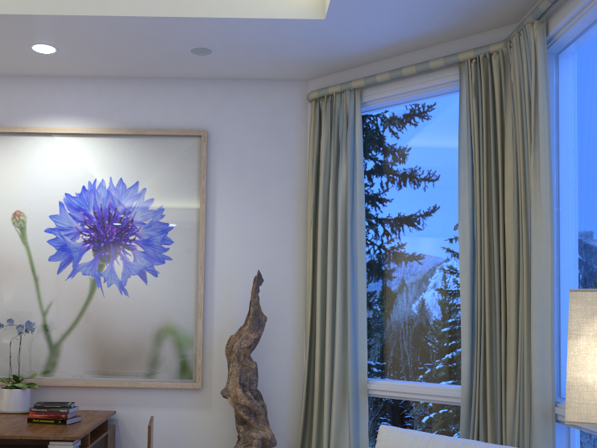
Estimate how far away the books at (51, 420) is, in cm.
351.3
